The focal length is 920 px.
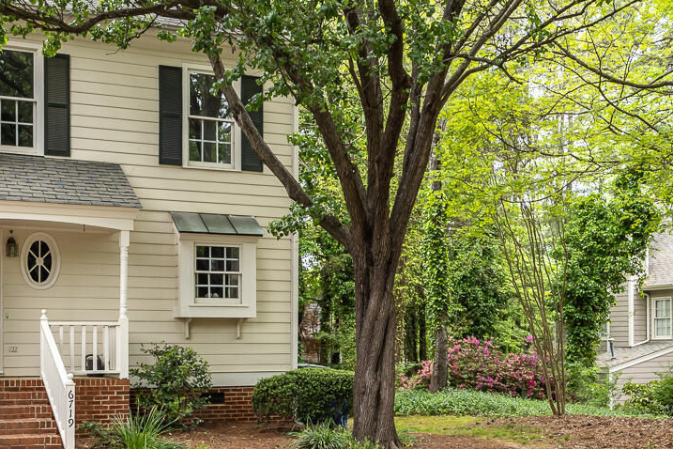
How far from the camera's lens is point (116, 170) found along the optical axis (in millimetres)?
12712

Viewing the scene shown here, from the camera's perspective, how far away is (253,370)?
45.2 feet

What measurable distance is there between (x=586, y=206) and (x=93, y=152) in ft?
33.3

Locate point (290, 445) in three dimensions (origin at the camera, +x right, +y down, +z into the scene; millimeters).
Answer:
(-563, 2662, 11214)

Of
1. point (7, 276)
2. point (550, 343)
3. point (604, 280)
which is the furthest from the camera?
point (604, 280)

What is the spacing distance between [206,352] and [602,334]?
1783 cm

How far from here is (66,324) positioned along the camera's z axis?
11.3m

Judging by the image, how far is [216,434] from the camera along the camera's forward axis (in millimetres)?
12457

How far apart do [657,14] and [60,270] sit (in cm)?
878

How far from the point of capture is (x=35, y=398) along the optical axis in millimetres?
10882

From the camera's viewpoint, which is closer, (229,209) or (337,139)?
(337,139)

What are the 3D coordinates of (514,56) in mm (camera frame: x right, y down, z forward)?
(2045, -1931, 10635)

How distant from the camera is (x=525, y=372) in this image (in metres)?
20.9

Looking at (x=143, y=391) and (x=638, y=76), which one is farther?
(x=638, y=76)

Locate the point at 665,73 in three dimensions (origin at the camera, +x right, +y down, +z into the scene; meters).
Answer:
(4.29, -1.97, 12.20)

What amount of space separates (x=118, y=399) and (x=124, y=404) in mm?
91

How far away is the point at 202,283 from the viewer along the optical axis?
44.0 feet

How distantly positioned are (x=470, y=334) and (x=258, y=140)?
11878mm

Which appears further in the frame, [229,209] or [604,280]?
[604,280]

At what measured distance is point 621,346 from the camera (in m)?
27.8

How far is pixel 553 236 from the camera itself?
18165mm

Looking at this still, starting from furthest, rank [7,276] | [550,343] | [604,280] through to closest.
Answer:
[604,280]
[550,343]
[7,276]

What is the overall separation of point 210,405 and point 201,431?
691 mm
